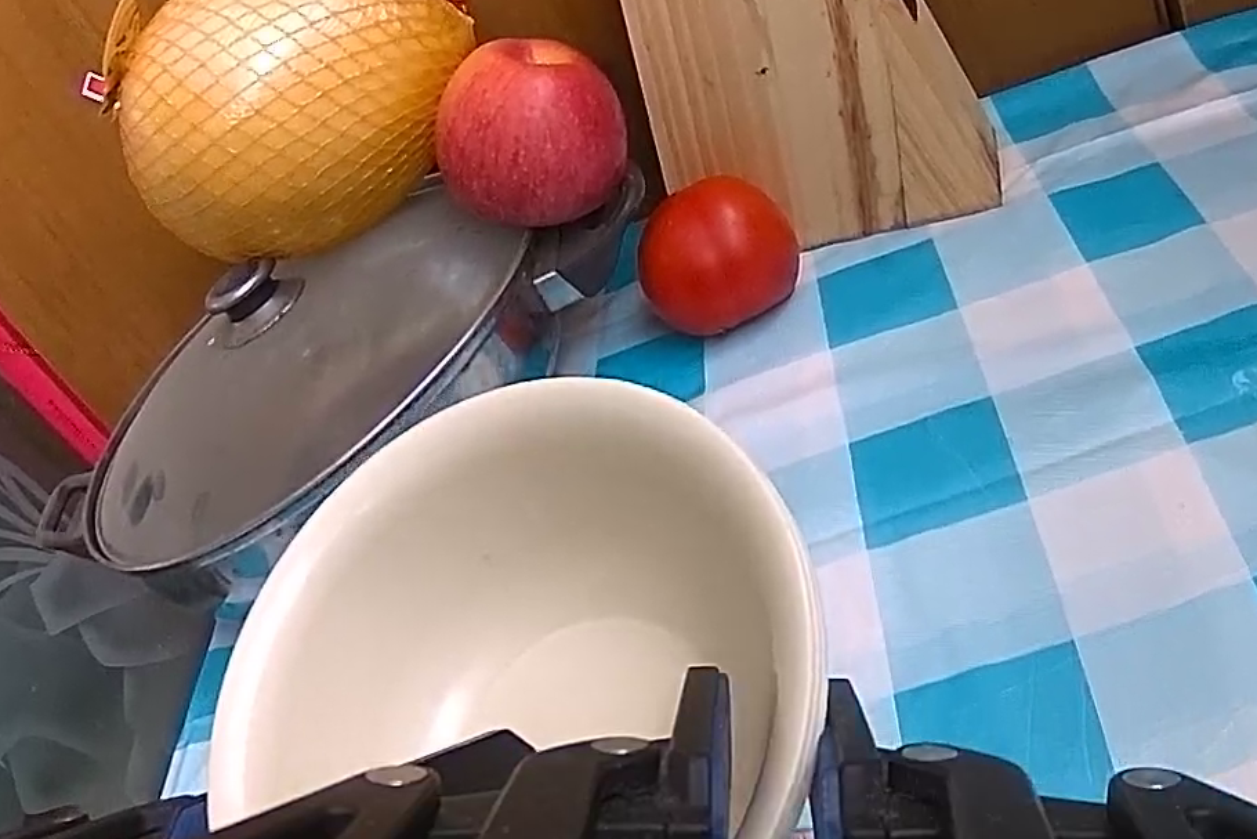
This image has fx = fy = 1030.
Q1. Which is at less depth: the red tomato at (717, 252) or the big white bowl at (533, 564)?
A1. big white bowl

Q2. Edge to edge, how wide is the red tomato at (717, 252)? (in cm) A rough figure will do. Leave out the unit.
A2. 7

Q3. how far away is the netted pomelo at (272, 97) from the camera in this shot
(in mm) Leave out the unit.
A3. 366

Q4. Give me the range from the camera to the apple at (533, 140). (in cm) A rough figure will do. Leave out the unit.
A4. 39

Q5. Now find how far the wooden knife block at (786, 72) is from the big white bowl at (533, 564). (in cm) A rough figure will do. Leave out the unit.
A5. 31

